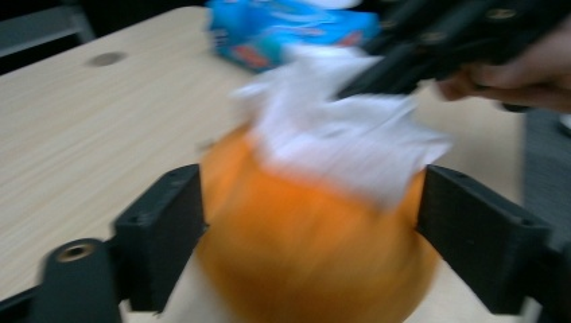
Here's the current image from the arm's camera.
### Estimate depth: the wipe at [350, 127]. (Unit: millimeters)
110

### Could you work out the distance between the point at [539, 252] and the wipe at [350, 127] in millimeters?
65

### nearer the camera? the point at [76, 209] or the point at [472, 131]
point at [76, 209]

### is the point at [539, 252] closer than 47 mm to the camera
nope

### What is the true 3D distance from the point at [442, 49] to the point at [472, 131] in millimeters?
202

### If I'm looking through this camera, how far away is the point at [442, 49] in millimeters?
111

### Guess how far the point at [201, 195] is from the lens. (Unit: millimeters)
92

